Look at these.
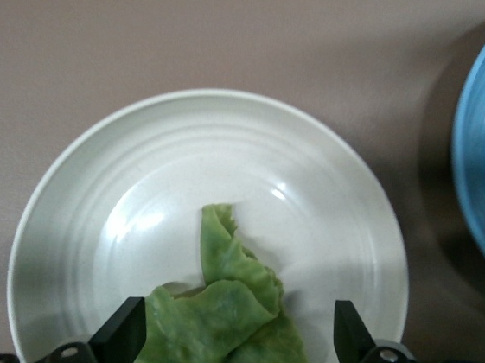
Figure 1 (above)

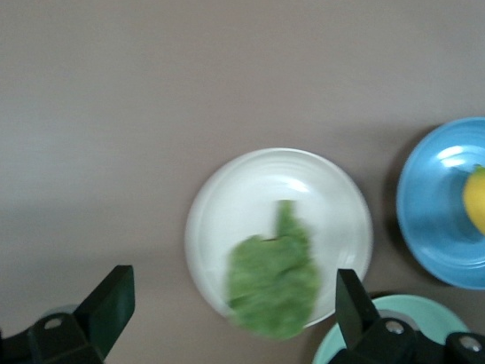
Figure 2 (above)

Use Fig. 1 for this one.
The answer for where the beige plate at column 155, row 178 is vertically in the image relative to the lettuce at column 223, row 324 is up.
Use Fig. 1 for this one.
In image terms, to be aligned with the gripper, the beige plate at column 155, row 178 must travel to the right.
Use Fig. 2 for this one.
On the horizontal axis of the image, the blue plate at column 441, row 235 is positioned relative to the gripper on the right.
